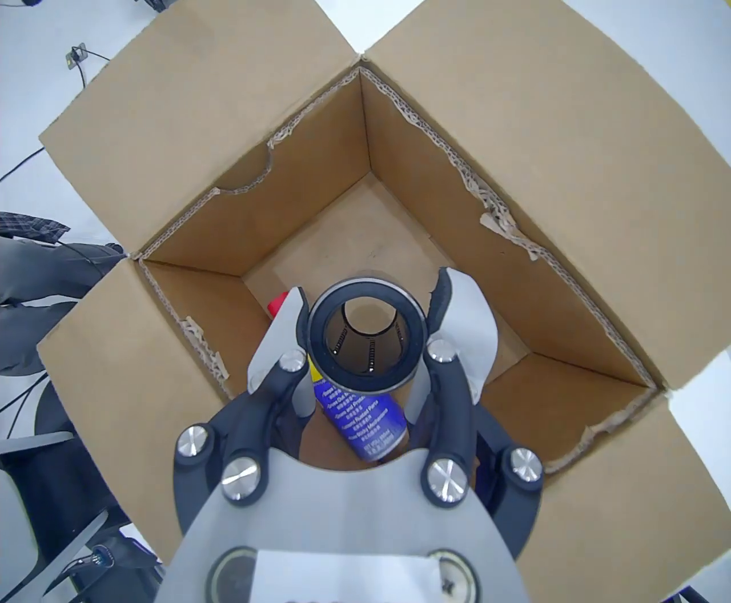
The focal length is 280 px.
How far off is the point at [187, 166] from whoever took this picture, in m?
Around 0.197 m
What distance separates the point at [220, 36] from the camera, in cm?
Around 18.4 cm
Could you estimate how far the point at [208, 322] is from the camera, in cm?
Around 22.8 cm
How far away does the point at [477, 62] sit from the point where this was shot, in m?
Around 0.169 m
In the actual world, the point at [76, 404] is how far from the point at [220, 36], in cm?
Around 29.8 cm
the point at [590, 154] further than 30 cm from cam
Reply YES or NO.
NO
